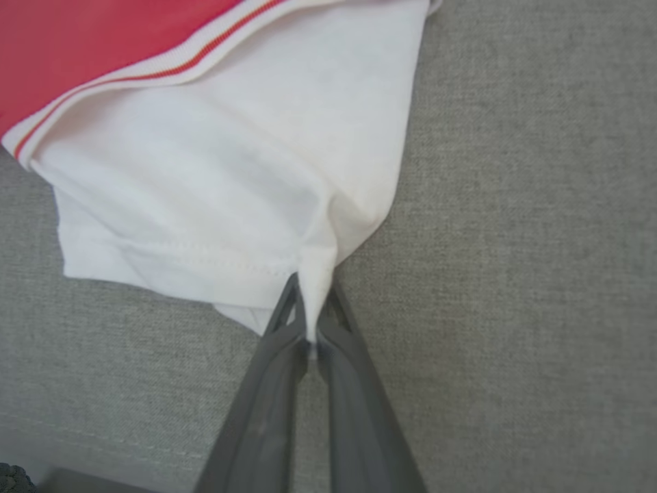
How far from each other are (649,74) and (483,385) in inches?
3.98

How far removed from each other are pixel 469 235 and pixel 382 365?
0.044 meters

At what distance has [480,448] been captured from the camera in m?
0.089

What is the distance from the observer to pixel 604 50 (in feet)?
0.320

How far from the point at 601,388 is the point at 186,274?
120 mm

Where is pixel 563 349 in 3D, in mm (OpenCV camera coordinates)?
(61, 27, 88)

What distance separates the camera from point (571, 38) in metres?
0.100

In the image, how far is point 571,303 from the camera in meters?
0.089

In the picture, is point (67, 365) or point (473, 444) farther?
point (67, 365)

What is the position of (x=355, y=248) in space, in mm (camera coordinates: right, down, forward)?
(8, 1, 99)

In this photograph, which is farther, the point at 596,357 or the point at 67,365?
the point at 67,365

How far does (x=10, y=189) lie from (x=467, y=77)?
17.0 cm

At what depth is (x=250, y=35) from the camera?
10.9 cm

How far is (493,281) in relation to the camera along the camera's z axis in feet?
0.303

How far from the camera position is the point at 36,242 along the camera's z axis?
118 millimetres

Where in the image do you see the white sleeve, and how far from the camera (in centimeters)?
[228,184], 10.6 centimeters

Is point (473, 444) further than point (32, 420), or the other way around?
point (32, 420)

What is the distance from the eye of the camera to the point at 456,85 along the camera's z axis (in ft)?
0.335
